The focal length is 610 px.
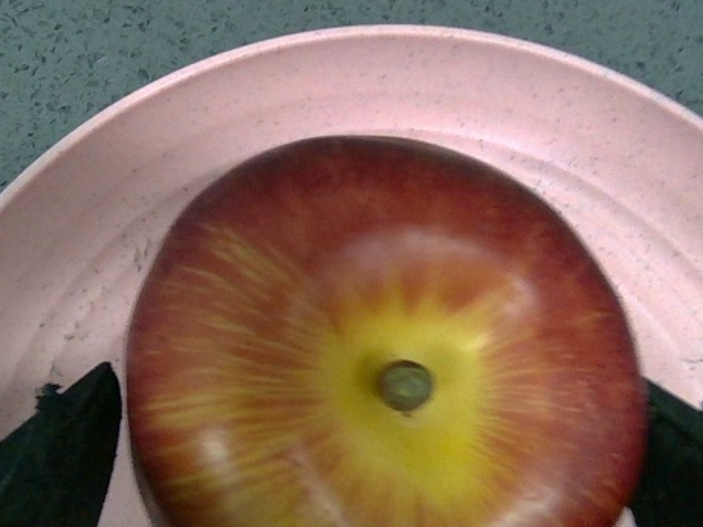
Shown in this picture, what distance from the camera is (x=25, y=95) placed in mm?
151

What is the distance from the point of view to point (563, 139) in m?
0.151

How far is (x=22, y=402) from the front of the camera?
0.393 ft

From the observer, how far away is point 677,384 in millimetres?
150

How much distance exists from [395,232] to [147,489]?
0.043 meters

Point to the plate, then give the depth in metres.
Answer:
(421, 83), 0.144 metres

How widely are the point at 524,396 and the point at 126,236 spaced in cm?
9.0

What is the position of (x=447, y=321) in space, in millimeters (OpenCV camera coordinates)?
(11, 7, 73)

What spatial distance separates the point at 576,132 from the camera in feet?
0.492

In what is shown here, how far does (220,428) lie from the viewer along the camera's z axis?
67 mm

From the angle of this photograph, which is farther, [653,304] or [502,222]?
[653,304]

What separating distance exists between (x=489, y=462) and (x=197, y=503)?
0.033 meters

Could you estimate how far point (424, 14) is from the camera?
179 mm

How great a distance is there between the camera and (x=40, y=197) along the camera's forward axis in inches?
4.59

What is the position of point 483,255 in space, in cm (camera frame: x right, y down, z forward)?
(1.6, -0.1, 7.4)

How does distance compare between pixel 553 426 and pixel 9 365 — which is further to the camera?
pixel 9 365

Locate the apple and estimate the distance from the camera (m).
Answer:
(390, 388), 0.070 m

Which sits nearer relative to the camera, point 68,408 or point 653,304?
point 68,408
